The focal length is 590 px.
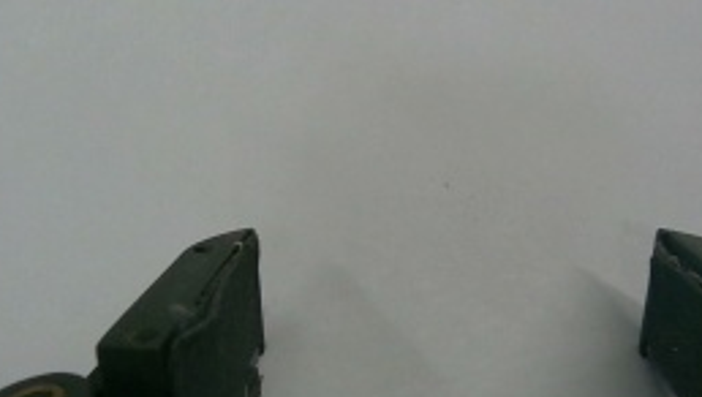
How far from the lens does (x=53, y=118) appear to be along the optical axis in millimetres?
142

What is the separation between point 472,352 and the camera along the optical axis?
10.3 centimetres

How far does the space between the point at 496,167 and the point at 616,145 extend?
0.03 m

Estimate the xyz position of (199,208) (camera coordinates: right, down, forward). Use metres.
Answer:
(-0.031, 0.002, 0.125)

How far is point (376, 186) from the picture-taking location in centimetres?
12.4

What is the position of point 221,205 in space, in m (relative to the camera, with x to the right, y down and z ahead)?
(-0.026, 0.002, 0.125)

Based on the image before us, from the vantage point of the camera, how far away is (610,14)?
0.15 metres

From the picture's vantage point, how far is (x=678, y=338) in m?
0.08

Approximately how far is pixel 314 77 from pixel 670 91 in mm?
83

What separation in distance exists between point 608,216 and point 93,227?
0.10 m

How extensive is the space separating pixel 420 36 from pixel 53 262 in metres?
0.10

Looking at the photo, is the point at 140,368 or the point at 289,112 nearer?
the point at 140,368

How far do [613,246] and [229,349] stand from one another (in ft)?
0.25

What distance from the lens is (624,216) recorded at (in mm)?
115

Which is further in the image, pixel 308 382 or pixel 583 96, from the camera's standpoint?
pixel 583 96

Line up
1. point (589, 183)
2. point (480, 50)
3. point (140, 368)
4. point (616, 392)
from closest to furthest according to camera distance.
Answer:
point (140, 368)
point (616, 392)
point (589, 183)
point (480, 50)

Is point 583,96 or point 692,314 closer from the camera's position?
point 692,314

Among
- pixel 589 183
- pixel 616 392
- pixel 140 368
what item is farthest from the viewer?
pixel 589 183

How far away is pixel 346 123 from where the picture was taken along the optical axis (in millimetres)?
134

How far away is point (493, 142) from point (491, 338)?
4.5 centimetres

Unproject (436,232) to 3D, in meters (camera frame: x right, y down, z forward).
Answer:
(0.017, 0.007, 0.117)

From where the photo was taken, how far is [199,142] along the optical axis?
0.441ft

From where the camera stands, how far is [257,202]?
0.408ft
